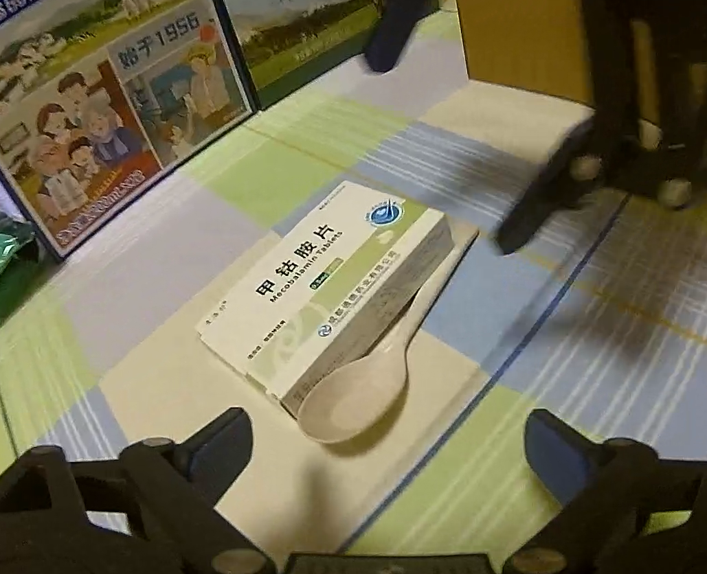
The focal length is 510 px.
How far into the scene is the spot at pixel column 387, row 533, counting from the camera? Reply in plain English. -> Depth: 0.182 m.
Am I right that the spot at pixel column 341, row 150 is closer to the camera than the checked tablecloth at column 703, row 298, or not? Reply YES or NO. -> NO
When you look at this picture and think about how far things are from the camera, which would you say is nearer, the spot at pixel column 288, row 249 or the spot at pixel column 295, row 353? Reply in plain English. -> Should be the spot at pixel column 295, row 353.
how far the spot at pixel column 391, row 364 from the checked tablecloth at column 703, row 298
Reply in plain English. -> That's roughly 0.160 m.
Which is closest to the camera between the spot at pixel column 684, row 189 and the spot at pixel column 391, row 364? Reply in plain English. -> Looks like the spot at pixel column 684, row 189.
What depth would a depth sensor at the camera report for the spot at pixel column 252, row 412? Reply in plain English. -> 0.234 m.
Report the point-to-point distance between the spot at pixel column 684, row 189 and the spot at pixel column 341, row 150. Reply in plain English. -> Roughly 0.284 m in a straight line.
